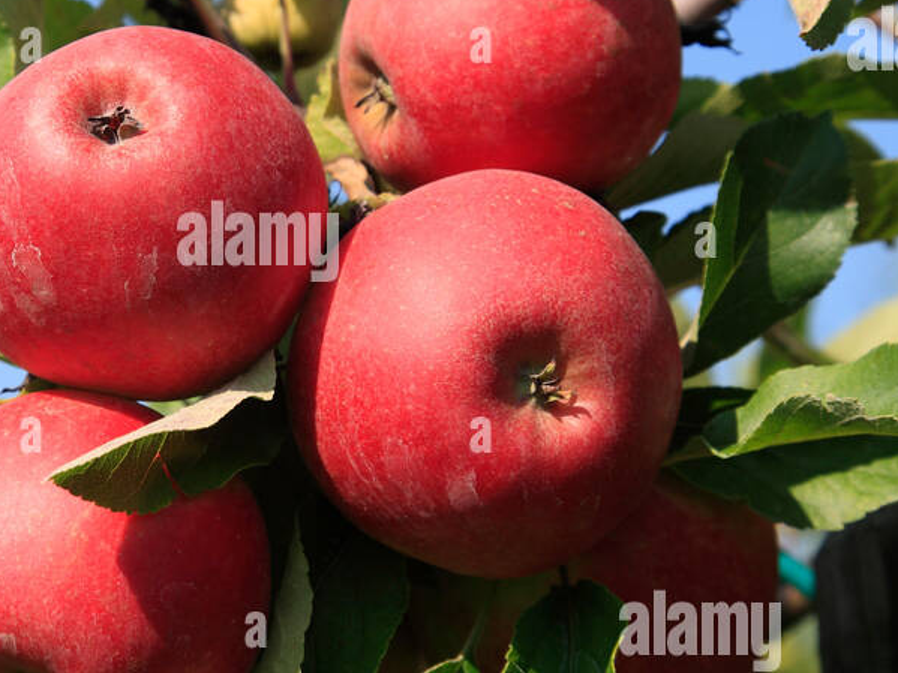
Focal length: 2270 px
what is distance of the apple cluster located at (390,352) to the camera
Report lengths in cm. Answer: 43.4 cm
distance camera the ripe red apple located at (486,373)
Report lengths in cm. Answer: 43.3 cm
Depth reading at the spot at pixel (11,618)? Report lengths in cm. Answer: 42.8 cm
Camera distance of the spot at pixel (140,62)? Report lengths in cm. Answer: 45.0 cm
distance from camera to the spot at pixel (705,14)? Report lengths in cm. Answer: 57.4 cm
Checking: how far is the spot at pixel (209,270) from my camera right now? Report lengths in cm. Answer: 43.3 cm
